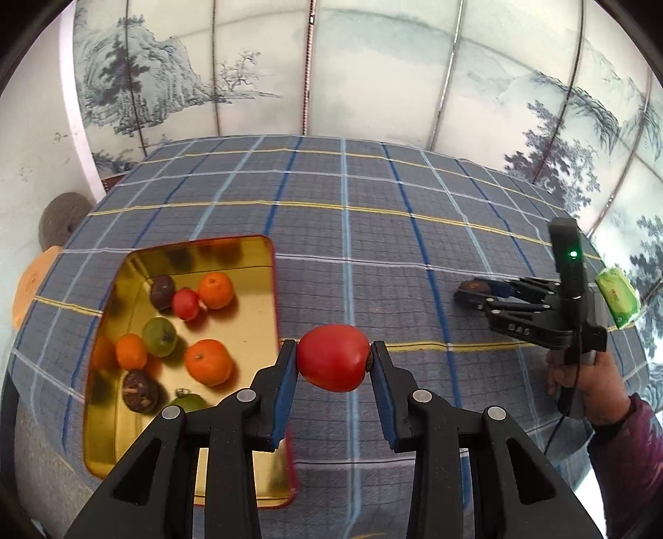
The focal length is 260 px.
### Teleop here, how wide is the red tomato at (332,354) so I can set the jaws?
3.0 cm.

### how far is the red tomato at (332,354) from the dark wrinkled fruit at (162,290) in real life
21.7 cm.

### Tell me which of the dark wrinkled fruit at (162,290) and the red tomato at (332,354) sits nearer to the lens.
The red tomato.

